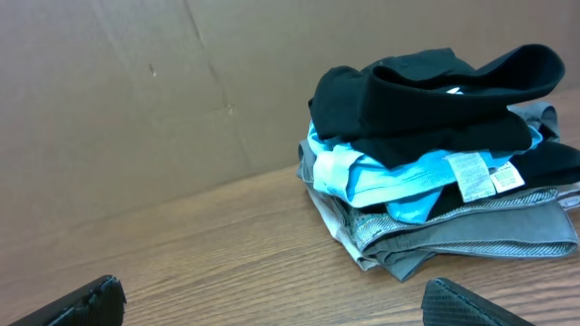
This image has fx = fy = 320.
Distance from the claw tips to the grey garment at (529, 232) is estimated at 29.9 cm.
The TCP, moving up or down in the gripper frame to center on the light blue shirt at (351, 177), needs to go 5.8 cm down.
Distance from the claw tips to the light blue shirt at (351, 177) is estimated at 23.1 cm.
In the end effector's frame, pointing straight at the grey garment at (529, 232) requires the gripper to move down.
